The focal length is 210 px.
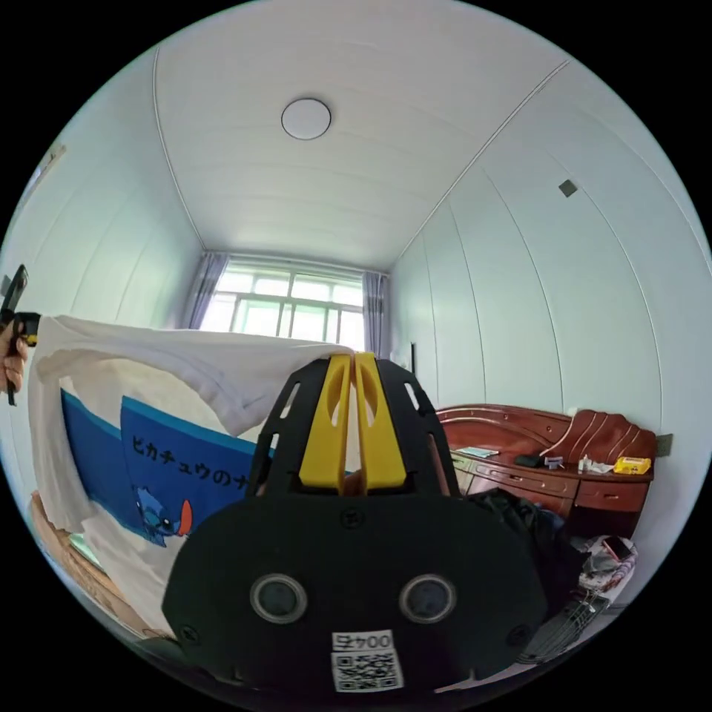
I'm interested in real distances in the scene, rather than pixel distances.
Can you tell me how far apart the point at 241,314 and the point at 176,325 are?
1.029 meters

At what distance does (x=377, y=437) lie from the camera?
2.83 inches

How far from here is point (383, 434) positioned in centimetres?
7.2

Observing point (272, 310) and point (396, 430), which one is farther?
point (272, 310)

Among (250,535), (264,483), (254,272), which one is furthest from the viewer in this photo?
(254,272)

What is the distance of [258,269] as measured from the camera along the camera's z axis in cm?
311.9

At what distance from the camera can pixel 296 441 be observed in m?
0.071

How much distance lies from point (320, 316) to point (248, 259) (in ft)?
5.375

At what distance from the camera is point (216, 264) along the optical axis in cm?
284.3

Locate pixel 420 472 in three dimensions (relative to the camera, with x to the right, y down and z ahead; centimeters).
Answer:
(2.1, 3.6, 6.1)

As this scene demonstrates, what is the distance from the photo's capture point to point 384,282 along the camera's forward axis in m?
3.434

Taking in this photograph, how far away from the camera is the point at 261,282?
312.3 centimetres

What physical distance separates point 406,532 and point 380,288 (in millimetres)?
3631

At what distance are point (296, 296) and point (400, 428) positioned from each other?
3.501 metres

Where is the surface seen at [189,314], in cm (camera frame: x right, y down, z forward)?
(-257.5, -74.2, 255.8)

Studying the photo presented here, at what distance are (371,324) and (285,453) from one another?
326.0 centimetres

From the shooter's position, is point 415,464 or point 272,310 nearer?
point 415,464

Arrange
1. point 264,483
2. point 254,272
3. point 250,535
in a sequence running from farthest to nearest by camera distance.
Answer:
point 254,272
point 264,483
point 250,535

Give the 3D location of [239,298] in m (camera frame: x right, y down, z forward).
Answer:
(-1.882, -1.030, 2.977)

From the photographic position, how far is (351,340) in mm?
3296

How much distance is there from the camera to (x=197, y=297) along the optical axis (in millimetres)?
2644

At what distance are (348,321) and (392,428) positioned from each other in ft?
11.046

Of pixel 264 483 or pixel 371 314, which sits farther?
pixel 371 314
